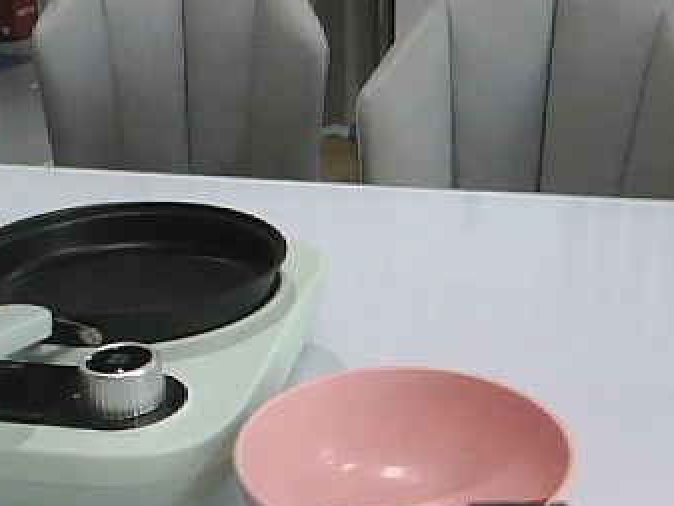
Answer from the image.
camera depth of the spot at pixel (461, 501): 41.9 centimetres.
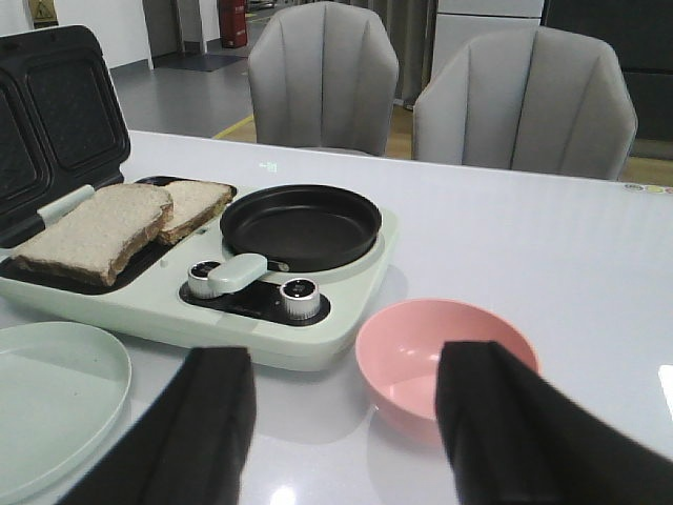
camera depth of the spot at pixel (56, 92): 57.2 centimetres.
